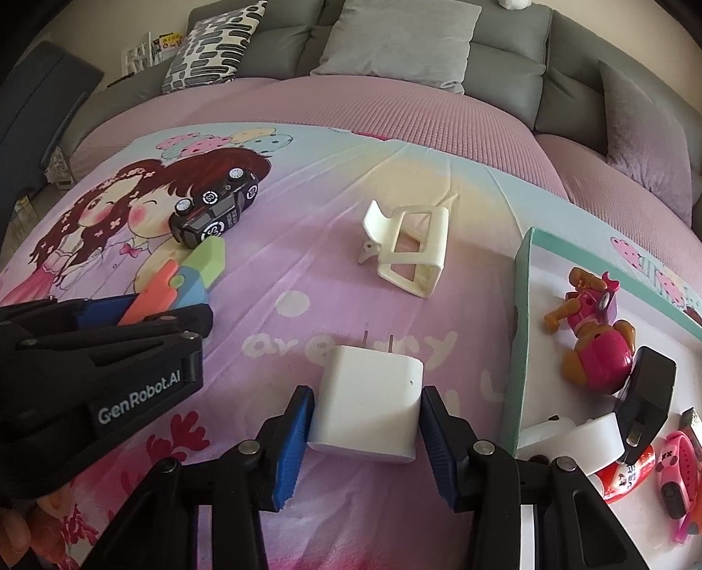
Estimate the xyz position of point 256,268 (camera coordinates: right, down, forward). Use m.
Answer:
(-0.058, -0.011, 0.170)

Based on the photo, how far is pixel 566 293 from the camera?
15.4 centimetres

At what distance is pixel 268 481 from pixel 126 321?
12.3 cm

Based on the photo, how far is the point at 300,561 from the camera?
0.073 metres

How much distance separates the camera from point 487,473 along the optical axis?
0.190 ft

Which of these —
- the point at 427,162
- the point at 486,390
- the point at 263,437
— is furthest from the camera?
the point at 427,162

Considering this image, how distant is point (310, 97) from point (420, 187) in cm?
38.8

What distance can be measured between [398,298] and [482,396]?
70 millimetres

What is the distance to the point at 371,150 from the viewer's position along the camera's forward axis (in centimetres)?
27.6

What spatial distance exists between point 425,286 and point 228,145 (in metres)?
0.282

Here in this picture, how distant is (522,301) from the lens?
13.3cm

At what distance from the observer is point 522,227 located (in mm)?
205

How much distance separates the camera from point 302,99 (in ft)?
1.489

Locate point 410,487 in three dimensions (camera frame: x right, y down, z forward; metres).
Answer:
(0.024, 0.084, 0.097)

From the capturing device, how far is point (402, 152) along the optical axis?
11.01 inches

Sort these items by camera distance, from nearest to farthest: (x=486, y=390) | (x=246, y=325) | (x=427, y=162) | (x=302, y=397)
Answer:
(x=302, y=397) → (x=486, y=390) → (x=246, y=325) → (x=427, y=162)

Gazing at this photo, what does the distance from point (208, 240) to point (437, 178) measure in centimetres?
19.8

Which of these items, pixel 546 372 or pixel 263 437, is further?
pixel 546 372

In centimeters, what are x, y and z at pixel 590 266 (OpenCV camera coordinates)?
(17.0, -1.9, 15.4)

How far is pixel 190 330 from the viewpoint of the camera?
120 millimetres

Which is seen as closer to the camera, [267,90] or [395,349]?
[395,349]

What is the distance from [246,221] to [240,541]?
19.4 cm

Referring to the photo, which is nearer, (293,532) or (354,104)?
(293,532)
